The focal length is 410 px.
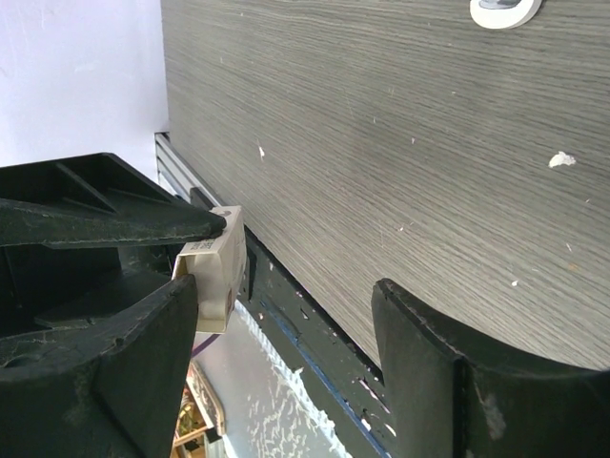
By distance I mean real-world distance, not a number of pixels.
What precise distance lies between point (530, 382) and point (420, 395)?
0.046 meters

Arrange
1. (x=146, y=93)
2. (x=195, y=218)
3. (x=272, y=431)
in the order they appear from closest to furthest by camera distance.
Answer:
(x=195, y=218), (x=272, y=431), (x=146, y=93)

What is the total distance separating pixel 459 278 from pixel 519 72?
0.109 meters

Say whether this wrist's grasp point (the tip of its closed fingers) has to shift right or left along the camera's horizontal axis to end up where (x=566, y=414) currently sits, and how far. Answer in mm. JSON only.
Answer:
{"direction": "right", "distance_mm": 39}

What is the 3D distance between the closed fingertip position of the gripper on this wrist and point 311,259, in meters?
0.220

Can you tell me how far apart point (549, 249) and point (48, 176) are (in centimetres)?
22.1

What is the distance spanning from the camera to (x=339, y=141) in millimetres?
299

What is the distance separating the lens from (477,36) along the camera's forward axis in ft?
0.638

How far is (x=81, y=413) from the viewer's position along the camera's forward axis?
0.211 ft

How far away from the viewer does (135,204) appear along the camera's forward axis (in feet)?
0.547

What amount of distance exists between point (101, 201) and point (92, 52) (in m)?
0.595

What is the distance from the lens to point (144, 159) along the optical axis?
0.763 metres

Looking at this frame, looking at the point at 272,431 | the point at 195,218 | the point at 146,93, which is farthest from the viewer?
the point at 146,93

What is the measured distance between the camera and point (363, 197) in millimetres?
289

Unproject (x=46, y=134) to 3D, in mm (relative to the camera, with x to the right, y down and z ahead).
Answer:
(-419, -154, 651)

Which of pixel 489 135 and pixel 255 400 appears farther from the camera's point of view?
pixel 255 400

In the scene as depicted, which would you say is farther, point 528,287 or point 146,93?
point 146,93

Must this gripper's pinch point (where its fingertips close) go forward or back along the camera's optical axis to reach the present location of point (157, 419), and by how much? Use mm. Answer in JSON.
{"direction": "back", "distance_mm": 47}

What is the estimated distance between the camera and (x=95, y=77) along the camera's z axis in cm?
64.9

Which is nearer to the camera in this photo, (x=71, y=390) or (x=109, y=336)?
(x=71, y=390)

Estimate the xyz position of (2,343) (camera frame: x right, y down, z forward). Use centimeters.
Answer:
(-11.1, 4.2, 14.5)

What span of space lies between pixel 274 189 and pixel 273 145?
0.043 m

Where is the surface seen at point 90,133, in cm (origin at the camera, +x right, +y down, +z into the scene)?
(-36.5, -16.3, 68.7)

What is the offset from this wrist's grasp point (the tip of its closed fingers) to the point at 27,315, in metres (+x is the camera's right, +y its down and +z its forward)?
(-0.104, 0.015, 0.011)

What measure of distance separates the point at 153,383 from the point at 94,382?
3.2 cm

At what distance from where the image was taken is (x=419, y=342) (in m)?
0.093

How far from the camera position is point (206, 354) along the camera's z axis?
0.762 m
